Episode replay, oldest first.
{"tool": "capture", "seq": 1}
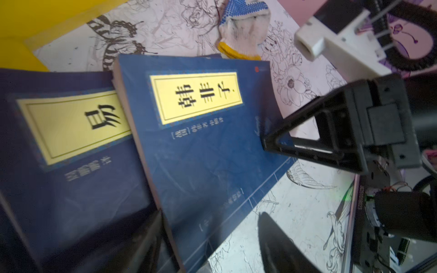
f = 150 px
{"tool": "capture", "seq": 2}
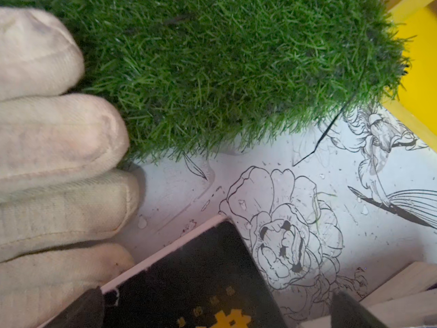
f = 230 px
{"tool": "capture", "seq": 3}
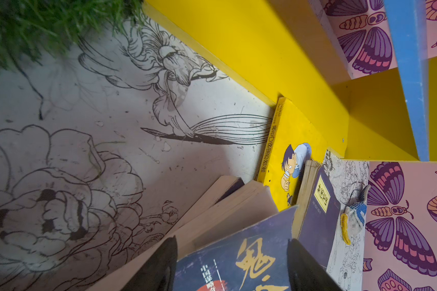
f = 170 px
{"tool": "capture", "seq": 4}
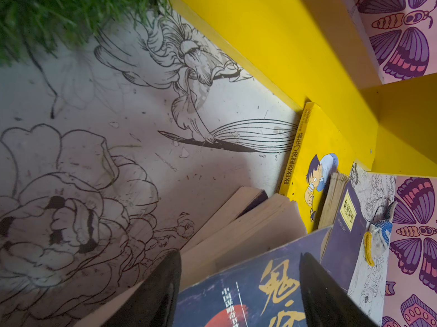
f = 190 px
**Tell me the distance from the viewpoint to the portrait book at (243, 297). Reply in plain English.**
From where the picture was taken, the portrait book at (243, 297) is about 4.8 inches away.

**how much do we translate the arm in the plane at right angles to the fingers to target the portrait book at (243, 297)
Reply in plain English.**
To line the gripper up with the portrait book at (243, 297), it should move 0.1 inches right and 1.7 inches down.

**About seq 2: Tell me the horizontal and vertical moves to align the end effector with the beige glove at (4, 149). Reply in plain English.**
The in-plane displacement between the gripper axis and the beige glove at (4, 149) amounts to 3.4 inches left and 2.1 inches up.

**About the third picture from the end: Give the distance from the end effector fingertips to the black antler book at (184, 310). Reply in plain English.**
The gap between the jaw tips and the black antler book at (184, 310) is about 0.6 inches.

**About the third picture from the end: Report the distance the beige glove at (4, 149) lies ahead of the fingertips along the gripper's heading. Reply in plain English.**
Counting only the direction the gripper points, the beige glove at (4, 149) is ahead of the jaw tips by 1.1 inches.

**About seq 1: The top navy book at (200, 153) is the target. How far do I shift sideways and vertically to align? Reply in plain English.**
Lining up the fingers on the top navy book at (200, 153) means moving them 0.2 inches left and 0.8 inches up.

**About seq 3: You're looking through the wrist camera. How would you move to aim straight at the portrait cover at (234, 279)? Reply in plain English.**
To center the portrait cover at (234, 279) on the tool axis, the gripper moves 0.1 inches right and 2.2 inches down.

